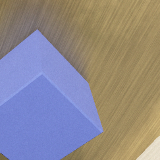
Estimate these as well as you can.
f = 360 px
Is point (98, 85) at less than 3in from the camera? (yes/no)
No
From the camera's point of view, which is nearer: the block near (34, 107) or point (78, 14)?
block near (34, 107)
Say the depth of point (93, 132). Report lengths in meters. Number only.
0.12
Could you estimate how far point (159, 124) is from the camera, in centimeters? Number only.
16
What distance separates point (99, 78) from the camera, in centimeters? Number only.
15
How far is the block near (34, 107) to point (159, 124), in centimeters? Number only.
7
